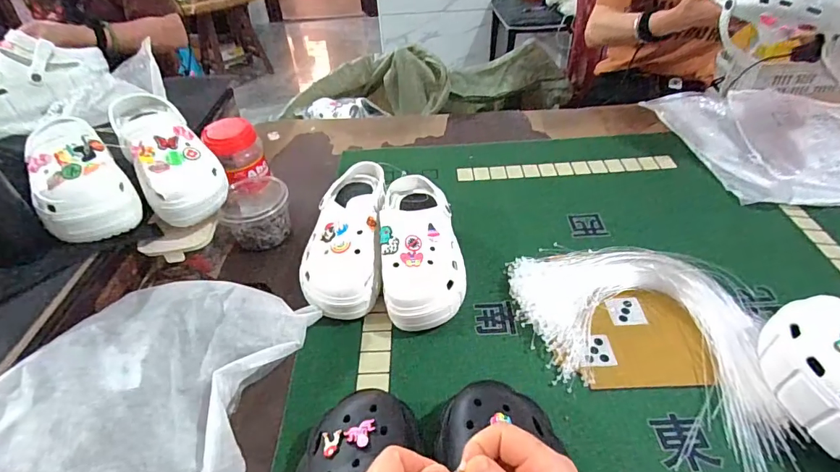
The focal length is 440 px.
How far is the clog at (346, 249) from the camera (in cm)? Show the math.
Endpoints: (358, 162), (351, 319)
Actual span ~ 23.1 cm
Span in the image = sqrt((358 - 351)**2 + (319 - 162)**2) = 157 px
Distance from the camera = focal length * actual span / span in the image = 440 * 23.1 / 157 = 64.7 cm
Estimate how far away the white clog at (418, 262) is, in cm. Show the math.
Endpoints: (417, 174), (428, 329)
Actual span ~ 22.3 cm
Span in the image = sqrt((428 - 417)**2 + (329 - 174)**2) = 155 px
Distance from the camera = focal length * actual span / span in the image = 440 * 22.3 / 155 = 63.3 cm
